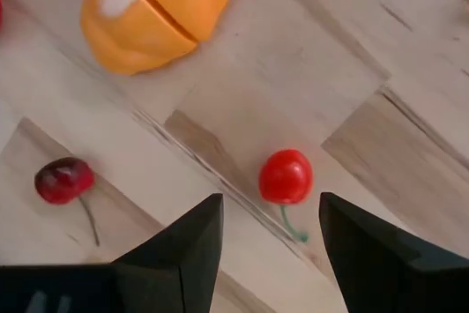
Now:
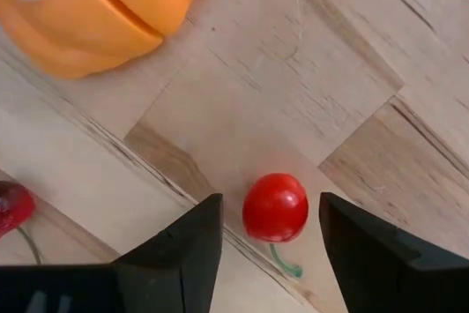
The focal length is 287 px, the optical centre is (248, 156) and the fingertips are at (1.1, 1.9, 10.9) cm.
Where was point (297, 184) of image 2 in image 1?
[303, 158]
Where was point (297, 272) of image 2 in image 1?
[303, 237]
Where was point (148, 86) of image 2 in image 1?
[184, 81]
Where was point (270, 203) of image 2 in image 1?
[281, 172]
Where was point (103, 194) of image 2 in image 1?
[146, 170]
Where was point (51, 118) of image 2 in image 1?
[108, 108]
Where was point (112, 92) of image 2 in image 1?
[156, 86]
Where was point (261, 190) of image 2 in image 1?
[273, 162]
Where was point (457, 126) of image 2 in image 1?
[437, 110]
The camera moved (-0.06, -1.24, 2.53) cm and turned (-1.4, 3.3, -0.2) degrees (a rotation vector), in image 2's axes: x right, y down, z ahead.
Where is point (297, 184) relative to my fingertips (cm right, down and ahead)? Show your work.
In image 1: (303, 158)
Lens distortion: small
Without the rotation = (303, 158) rotated by (1.4, -3.3, 0.2) degrees = (286, 151)
Parallax in y = 151 − 184 = -33 px
Pixels from centre = 151 − 156 = -5 px
Depth = (focal length × move down − pixels from centre × move ahead) / parallax = (287 × (-1.24) − (-5) × 2.53) / (-33) = (-355.88 − (-12.65)) / (-33) = -343.23 / (-33) = 10.4 cm
Right of the camera = (x − centre x) × depth / focal length = (297 − 248) × 10.4 / 287 = 1.8 cm
Down from the camera = (y − centre y) × depth / focal length = (184 − 156) × 10.4 / 287 = 1.0 cm
From the fingertips = (right, down, depth) − fingertips = (1.8, 1.0, 10.4) − (1.1, 1.9, 10.9) = (0.7, -0.9, -0.5) cm
Is that point where the fingertips would close? yes
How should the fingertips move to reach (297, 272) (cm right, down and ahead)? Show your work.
In image 1: (303, 237)
Lens distortion: small
Without the rotation = (303, 237) rotated by (1.4, -3.3, 0.2) degrees = (285, 229)
Parallax in y = 229 − 272 = -43 px
Pixels from centre = 229 − 156 = 73 px
Depth = (focal length × move down − pixels from centre × move ahead) / parallax = (287 × (-1.24) − 73 × 2.53) / (-43) = (-355.88 − 184.69) / (-43) = -540.57 / (-43) = 12.6 cm
Right of the camera = (x − centre x) × depth / focal length = (297 − 248) × 12.6 / 287 = 2.2 cm
Down from the camera = (y − centre y) × depth / focal length = (272 − 156) × 12.6 / 287 = 5.1 cm
From the fingertips = (right, down, depth) − fingertips = (2.2, 5.1, 12.6) − (1.1, 1.9, 10.9) = (1.1, 3.2, 1.7) cm
Is that point where the fingertips would close? no
